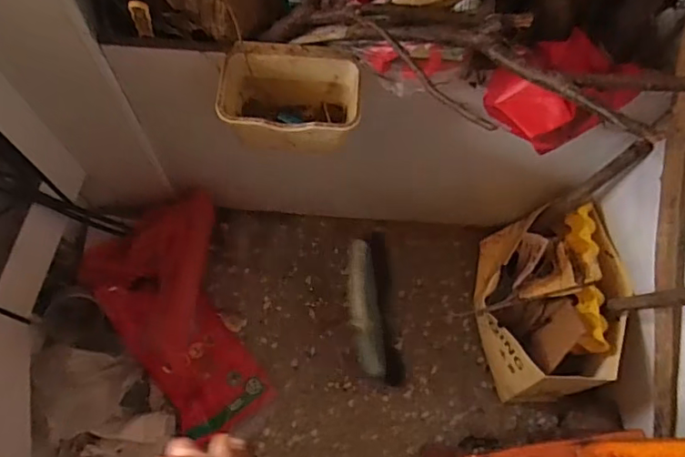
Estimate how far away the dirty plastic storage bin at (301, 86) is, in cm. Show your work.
Opposite edges: (215, 97), (360, 97)
Physical span ~ 22.2 cm
Span in pixels = 360 - 215 = 145 px
Focal length ~ 530 px
Distance from the camera = focal length * physical span / span in pixels = 530 * 22.2 / 145 = 81.1 cm
